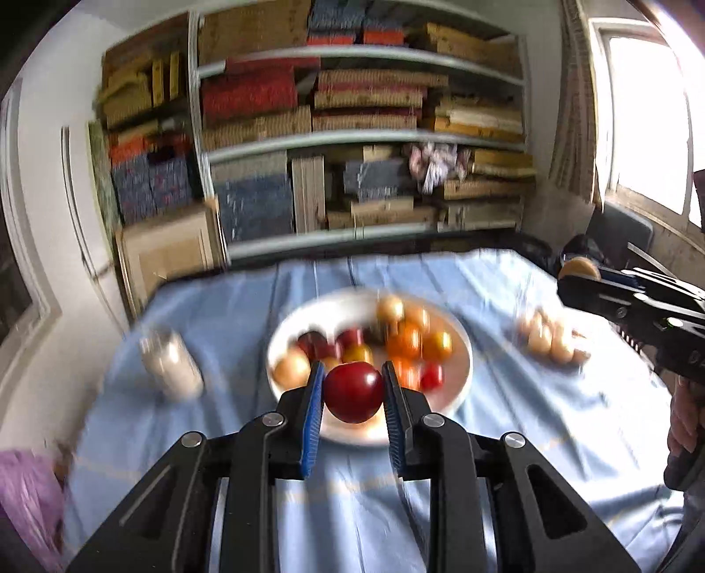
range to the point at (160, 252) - 44.3 inches.
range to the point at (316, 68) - 36.4 inches.
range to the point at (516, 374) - 12.3 inches.
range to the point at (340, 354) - 12.8 inches.
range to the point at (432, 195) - 54.0 inches.
